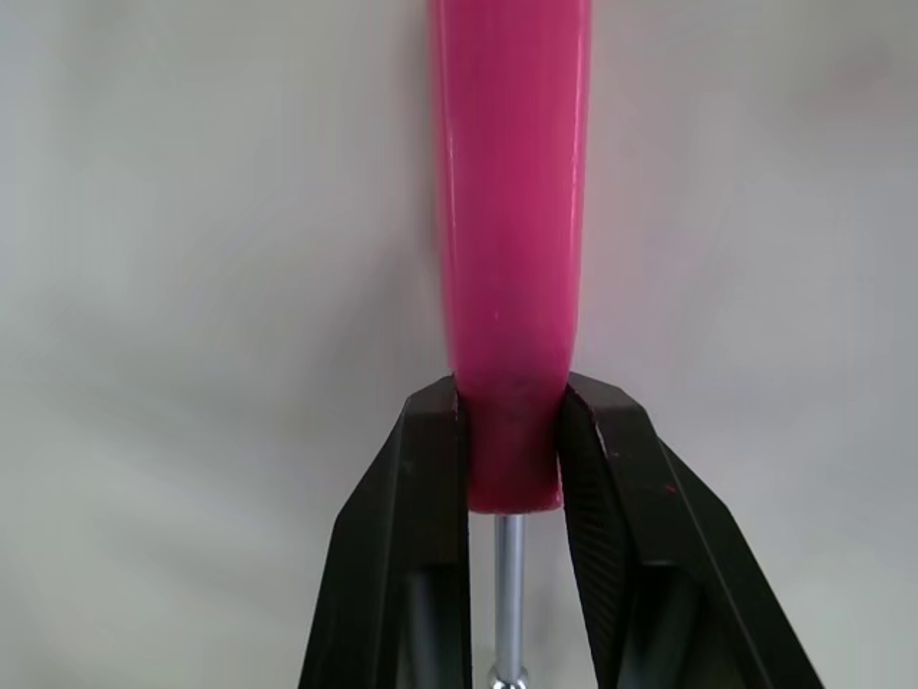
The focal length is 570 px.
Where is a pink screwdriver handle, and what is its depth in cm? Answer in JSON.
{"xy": [511, 58], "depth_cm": 6.9}
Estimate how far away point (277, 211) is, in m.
0.088
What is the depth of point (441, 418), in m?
0.076
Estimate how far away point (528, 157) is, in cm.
7.3
